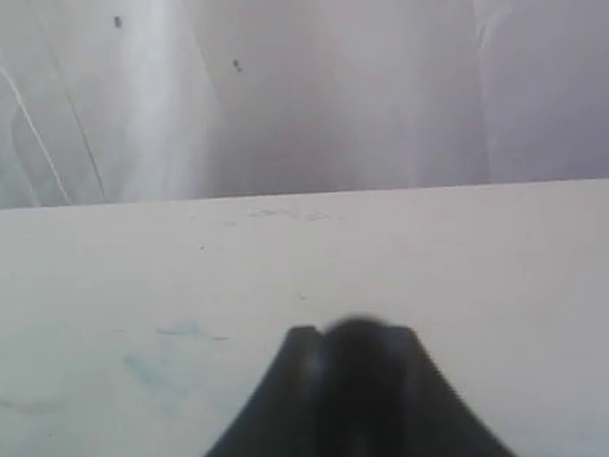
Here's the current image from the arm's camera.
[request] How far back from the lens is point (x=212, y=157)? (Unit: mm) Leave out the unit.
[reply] 745
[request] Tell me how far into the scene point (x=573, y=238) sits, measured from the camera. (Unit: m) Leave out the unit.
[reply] 0.522
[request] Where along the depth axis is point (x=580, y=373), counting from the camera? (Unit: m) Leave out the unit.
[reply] 0.423
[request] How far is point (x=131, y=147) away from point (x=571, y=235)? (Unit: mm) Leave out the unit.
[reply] 454
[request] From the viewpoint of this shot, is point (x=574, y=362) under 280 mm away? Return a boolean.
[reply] false
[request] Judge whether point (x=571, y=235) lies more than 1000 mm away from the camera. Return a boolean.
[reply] false
